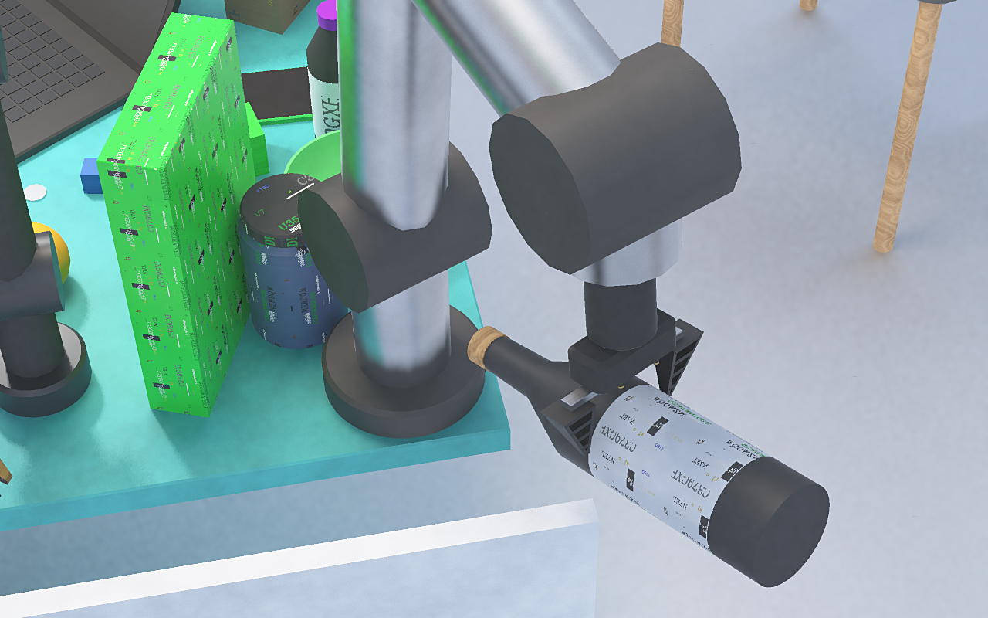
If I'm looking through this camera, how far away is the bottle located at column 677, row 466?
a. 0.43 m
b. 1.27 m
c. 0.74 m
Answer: b. 1.27 m
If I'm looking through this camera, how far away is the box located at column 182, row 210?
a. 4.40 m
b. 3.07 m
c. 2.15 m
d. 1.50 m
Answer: d. 1.50 m
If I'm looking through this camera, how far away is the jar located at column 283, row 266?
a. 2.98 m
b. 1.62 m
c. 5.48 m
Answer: b. 1.62 m
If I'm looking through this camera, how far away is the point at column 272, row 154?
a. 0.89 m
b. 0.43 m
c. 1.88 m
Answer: c. 1.88 m
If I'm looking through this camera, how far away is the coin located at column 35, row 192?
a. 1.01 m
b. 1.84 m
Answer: b. 1.84 m
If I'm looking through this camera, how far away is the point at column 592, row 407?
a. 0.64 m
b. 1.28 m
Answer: b. 1.28 m
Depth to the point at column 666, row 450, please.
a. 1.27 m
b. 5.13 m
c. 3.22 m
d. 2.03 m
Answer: a. 1.27 m
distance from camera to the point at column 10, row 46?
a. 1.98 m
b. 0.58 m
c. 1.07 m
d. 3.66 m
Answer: a. 1.98 m
